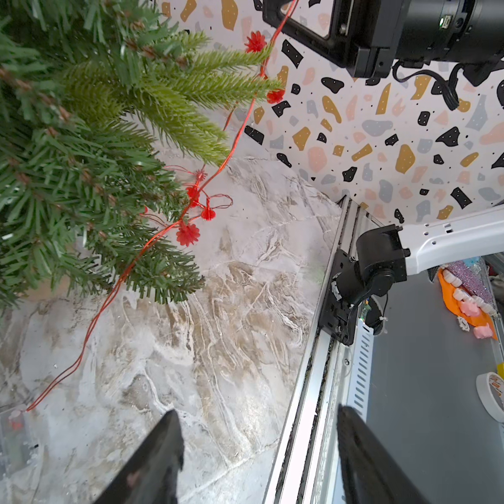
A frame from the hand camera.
sideways and vertical correction to aim the gripper at the tree at (x=13, y=166)? left by 13.2cm; up by 6.3cm
Estimate how much forward motion is left before the fingertips come level with the tree at (x=13, y=166). 9.3cm
